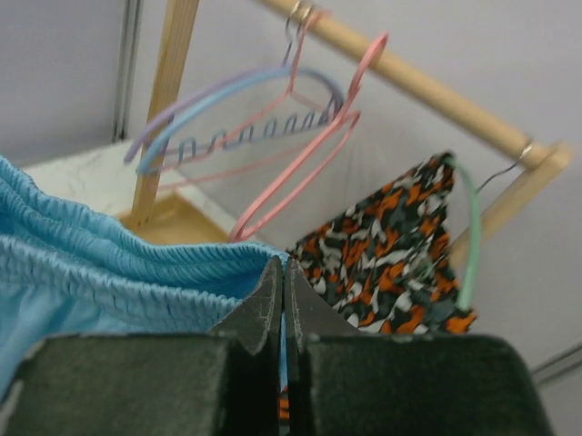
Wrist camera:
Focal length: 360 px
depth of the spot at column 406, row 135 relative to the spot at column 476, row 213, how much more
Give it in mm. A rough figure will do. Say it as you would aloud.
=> Two hundred seventy-three millimetres
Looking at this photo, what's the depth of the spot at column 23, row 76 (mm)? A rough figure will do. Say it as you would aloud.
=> Seven hundred fifty-nine millimetres
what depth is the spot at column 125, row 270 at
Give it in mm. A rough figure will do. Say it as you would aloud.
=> One hundred eighty-six millimetres
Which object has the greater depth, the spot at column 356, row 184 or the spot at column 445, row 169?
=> The spot at column 356, row 184
